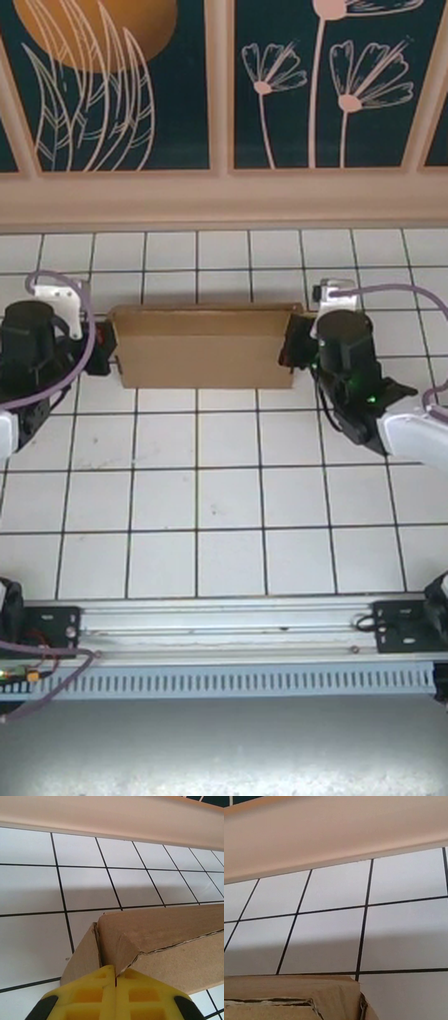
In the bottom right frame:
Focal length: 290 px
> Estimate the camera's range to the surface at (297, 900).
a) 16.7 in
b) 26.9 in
a
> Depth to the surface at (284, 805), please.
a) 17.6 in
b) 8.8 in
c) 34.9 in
a
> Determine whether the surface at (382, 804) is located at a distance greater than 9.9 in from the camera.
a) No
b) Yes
b
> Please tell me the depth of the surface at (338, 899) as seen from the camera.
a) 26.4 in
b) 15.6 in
b
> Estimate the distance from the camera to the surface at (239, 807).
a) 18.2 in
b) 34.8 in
a
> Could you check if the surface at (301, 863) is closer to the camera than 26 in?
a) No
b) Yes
b
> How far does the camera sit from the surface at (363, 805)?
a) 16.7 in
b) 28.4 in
a
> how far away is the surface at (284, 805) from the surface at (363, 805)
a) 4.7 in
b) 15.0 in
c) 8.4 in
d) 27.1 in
a
